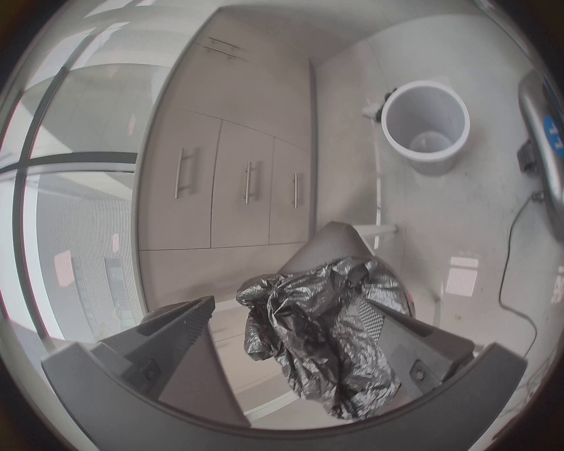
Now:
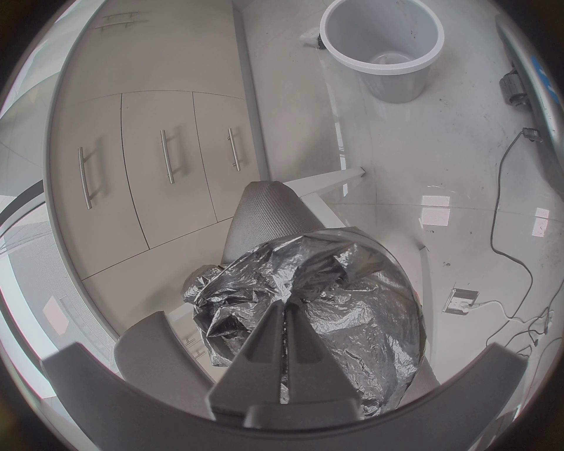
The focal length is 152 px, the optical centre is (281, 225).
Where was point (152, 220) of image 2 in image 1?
[222, 226]
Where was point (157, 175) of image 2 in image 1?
[236, 193]
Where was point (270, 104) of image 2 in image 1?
[328, 159]
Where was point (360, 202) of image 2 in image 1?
[389, 254]
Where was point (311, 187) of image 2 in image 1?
[361, 232]
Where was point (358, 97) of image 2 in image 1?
[400, 167]
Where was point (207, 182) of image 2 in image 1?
[270, 211]
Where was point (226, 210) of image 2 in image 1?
[277, 237]
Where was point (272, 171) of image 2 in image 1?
[318, 214]
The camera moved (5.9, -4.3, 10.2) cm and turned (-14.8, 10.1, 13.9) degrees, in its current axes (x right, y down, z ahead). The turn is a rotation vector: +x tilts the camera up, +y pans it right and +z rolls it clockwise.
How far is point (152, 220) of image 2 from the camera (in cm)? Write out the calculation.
Same point in image 1: (222, 226)
Lens distortion: too large to triangulate
Depth by eye: about 33.0 cm
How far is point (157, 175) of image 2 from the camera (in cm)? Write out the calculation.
Same point in image 1: (236, 193)
Lens distortion: too large to triangulate
Depth by eye: about 32.8 cm
